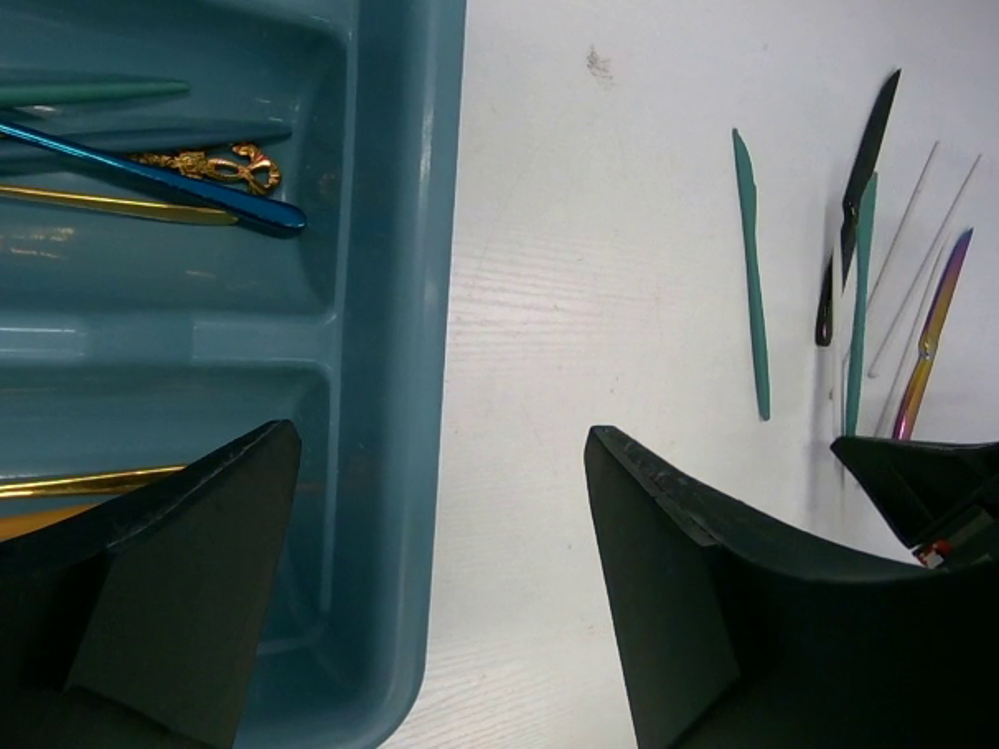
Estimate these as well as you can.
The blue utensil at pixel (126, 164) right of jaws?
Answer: No.
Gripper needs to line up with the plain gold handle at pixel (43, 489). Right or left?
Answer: Left.
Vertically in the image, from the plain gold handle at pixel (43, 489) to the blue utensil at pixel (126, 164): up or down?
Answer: Up.
